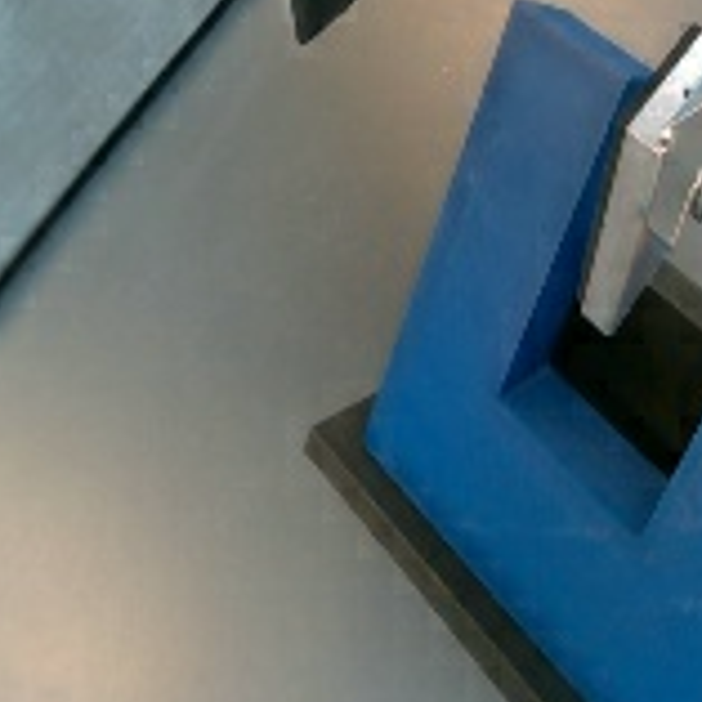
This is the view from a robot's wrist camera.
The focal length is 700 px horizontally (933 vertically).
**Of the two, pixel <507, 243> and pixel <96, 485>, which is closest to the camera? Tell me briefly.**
Looks like pixel <507, 243>.

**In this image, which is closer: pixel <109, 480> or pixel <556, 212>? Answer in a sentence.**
It's pixel <556, 212>.

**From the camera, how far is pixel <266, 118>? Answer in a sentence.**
Its depth is about 11.0 in.

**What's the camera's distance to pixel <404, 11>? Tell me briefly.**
Depth: 10.8 in.

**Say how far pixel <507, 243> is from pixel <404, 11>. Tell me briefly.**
Close to 5.7 in.

